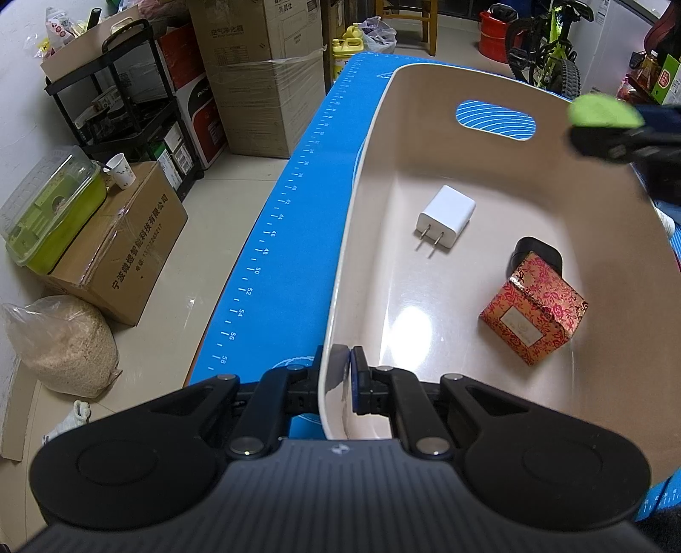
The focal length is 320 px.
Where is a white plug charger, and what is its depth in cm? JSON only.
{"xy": [447, 212], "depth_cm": 25.9}
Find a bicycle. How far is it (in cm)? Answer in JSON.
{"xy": [549, 46], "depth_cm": 68.1}
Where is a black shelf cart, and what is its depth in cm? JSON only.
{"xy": [130, 114], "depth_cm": 66.6}
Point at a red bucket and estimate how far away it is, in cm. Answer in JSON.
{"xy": [493, 33], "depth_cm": 143.9}
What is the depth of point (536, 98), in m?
0.221
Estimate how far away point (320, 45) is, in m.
0.959
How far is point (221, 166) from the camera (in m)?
1.057
